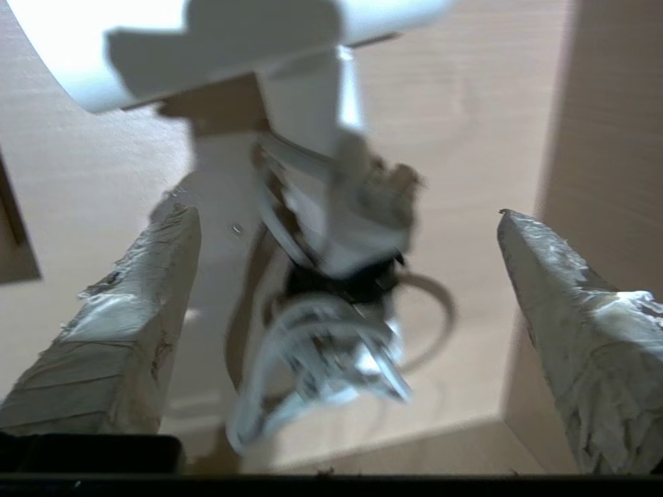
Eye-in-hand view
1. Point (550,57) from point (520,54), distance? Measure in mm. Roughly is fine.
23 millimeters
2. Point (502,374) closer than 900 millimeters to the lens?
yes
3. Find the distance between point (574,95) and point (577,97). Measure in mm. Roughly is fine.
4 millimeters
